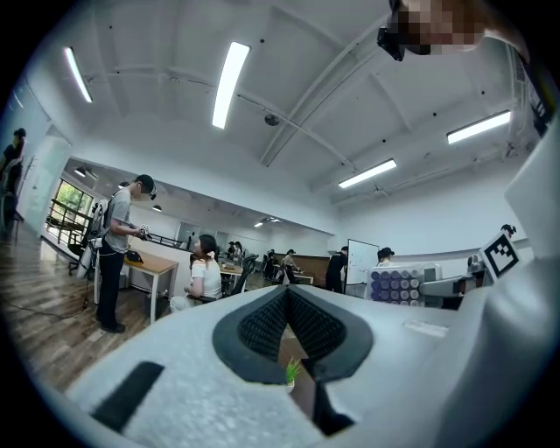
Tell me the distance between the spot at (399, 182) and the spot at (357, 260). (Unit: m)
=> 2.13m
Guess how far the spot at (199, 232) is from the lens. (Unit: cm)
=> 464cm
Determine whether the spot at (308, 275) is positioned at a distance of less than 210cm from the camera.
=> Nope
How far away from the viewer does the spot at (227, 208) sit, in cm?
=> 480cm
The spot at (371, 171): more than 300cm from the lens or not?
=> Nope
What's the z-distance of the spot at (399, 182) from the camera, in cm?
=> 245cm
